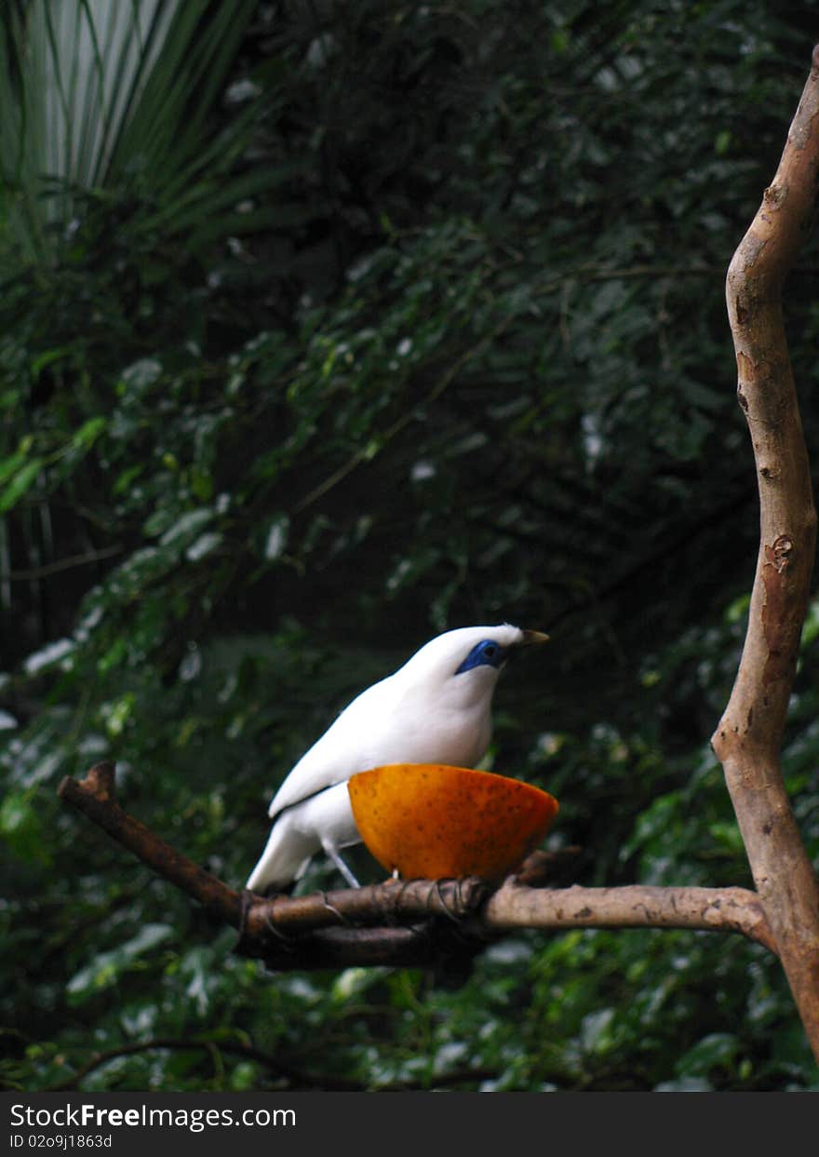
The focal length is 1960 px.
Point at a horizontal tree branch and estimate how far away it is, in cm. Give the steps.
Pixel: (410, 901)
Opposite edges: (58, 791), (770, 936)
Size in the image = √((770 - 58)² + (936 - 791)²) = 727 px
True size ≈ 43.0 cm
Depth = focal length · true size / size in the image = 1960 · 43.0 / 727 = 115.9 cm
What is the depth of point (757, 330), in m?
0.973
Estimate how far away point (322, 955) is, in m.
1.241
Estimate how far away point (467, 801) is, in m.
1.108
